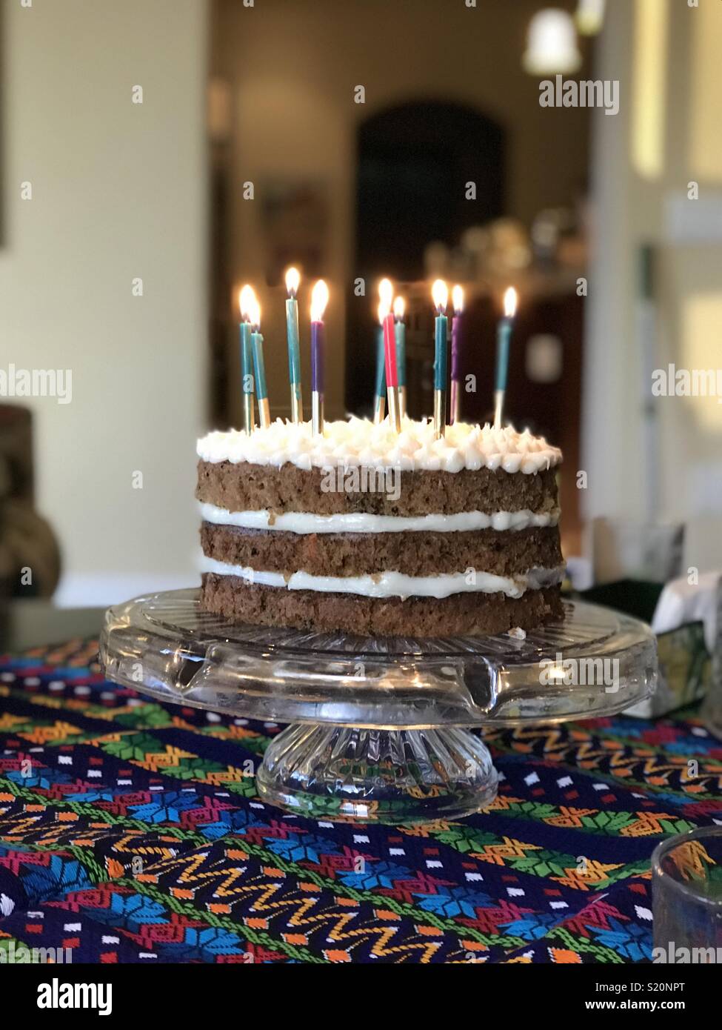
* **depth of the birthday cake seen at (x=381, y=528):** 84.5 cm
* **range offset the pink candle seen at (x=392, y=370) behind the glass cake stand seen at (x=377, y=696):** 15.6 cm
* **the teal candle seen at (x=294, y=356) depth estimate:** 93.0 cm
* **distance from camera to the purple candle seen at (x=318, y=353):** 88.9 cm
